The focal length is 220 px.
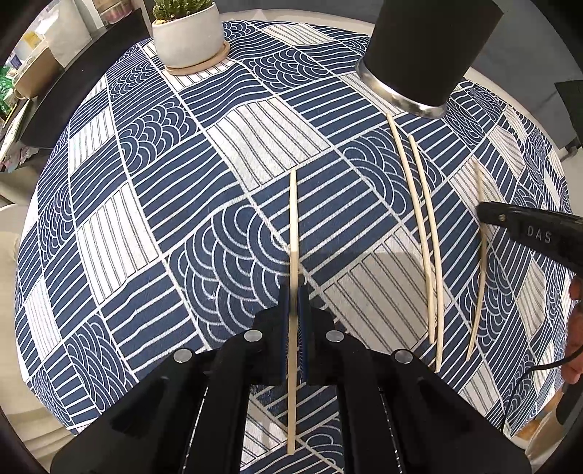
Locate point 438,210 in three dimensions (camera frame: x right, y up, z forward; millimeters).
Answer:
(118, 22, 149)

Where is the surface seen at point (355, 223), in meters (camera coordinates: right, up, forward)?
(0.042, 0.009, 0.142)

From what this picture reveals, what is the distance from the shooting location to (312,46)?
0.199 m

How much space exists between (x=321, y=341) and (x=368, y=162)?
13.4cm

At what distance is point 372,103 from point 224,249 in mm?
184

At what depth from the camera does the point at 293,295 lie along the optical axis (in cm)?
12.5

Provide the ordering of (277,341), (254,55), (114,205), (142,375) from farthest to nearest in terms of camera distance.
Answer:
(254,55), (114,205), (142,375), (277,341)

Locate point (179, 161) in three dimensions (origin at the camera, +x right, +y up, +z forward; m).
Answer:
(-0.085, 0.058, 0.148)

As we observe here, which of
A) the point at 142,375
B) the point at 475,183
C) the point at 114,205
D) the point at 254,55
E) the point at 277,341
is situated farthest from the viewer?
the point at 254,55

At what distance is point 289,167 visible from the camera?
0.151 meters

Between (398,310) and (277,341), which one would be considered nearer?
(277,341)

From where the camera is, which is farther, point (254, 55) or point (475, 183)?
point (254, 55)

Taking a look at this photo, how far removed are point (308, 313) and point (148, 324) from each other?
0.355 feet

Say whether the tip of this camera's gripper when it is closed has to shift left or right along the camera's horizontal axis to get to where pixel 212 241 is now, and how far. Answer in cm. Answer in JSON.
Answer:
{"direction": "left", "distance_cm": 4.9}

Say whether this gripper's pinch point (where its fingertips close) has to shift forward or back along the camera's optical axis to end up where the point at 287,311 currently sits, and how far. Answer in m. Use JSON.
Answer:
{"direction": "back", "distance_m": 0.038}

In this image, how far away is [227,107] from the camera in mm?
164

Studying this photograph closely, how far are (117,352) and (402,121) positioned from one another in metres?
0.306

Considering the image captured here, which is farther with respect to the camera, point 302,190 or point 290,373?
point 302,190

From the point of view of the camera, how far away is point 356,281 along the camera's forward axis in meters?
0.133

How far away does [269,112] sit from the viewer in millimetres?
164

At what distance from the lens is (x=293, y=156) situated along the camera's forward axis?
15.3 centimetres

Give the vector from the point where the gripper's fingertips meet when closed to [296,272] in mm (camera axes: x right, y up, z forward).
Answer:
(3, 15, -1)

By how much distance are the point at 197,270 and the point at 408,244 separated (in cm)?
14.1

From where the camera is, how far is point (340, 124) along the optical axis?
164 millimetres

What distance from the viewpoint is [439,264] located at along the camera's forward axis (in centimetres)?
13.5

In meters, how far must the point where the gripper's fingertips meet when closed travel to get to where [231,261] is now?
0.041

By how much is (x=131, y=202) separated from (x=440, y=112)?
30.9cm
